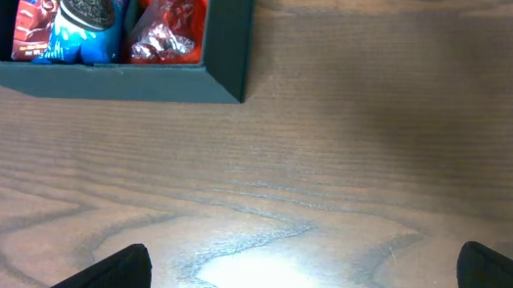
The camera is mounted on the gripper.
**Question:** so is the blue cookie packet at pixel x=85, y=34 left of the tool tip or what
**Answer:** Yes

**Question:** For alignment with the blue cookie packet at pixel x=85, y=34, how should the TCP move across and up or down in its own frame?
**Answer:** Left: 0.149 metres / up: 0.054 metres

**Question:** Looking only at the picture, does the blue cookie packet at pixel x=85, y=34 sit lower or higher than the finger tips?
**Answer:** Higher

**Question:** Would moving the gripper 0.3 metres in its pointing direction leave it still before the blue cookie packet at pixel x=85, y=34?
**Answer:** No

